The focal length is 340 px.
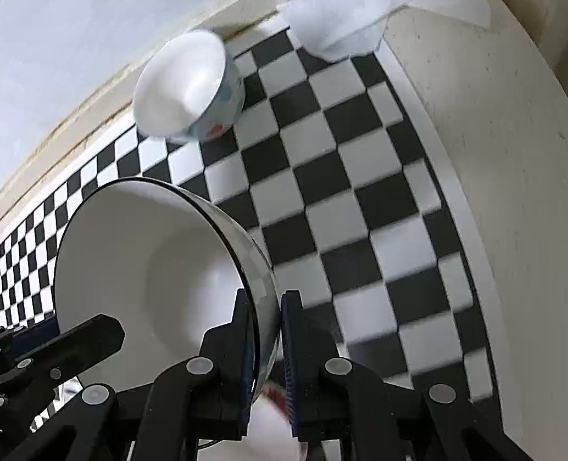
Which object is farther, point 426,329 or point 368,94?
point 368,94

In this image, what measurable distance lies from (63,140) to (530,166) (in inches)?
21.65

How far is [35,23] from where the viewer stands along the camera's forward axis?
0.708ft

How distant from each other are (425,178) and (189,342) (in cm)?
19.4

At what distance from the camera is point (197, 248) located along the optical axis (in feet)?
0.510

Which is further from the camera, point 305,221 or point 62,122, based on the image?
point 62,122

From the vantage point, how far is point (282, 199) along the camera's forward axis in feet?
0.923

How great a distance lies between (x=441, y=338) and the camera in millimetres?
217

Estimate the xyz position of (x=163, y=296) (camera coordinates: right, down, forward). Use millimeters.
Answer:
(-58, 33, 156)

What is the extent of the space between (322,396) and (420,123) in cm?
22.5

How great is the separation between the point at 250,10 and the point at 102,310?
30.9 cm

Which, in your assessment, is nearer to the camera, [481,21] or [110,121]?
[481,21]

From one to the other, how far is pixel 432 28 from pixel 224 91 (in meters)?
0.188

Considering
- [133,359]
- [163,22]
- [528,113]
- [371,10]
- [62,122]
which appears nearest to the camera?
[133,359]

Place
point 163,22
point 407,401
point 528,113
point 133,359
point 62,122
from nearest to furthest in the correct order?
1. point 407,401
2. point 133,359
3. point 528,113
4. point 163,22
5. point 62,122

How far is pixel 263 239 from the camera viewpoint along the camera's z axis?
28.5 centimetres

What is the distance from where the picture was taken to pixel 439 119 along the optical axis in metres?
0.231

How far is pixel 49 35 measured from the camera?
0.239 metres

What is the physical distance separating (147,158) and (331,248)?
231mm

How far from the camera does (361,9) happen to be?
245 mm

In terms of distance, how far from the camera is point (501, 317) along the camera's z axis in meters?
0.200

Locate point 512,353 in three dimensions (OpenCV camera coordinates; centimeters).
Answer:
(16.6, 9.1, 19.3)

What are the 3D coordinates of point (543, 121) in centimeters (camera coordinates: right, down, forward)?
(20.1, -7.9, 19.4)
